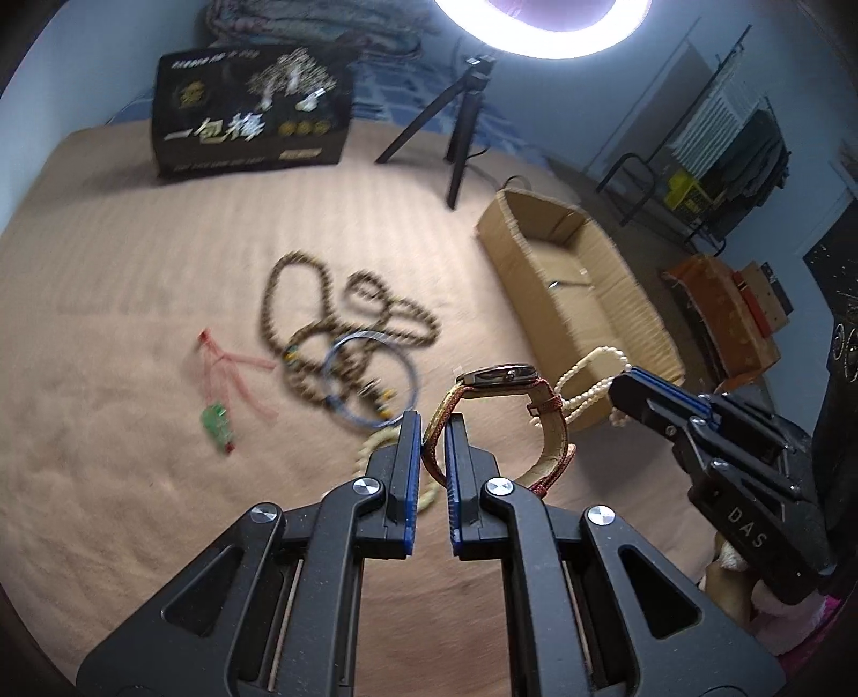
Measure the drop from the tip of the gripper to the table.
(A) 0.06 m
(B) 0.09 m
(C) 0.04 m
B
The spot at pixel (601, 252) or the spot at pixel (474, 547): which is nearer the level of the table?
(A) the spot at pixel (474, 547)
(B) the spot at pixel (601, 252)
B
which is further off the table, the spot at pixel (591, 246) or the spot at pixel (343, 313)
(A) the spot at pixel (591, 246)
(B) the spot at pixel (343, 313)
A
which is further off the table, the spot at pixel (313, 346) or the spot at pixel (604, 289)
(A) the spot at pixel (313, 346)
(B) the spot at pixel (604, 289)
B
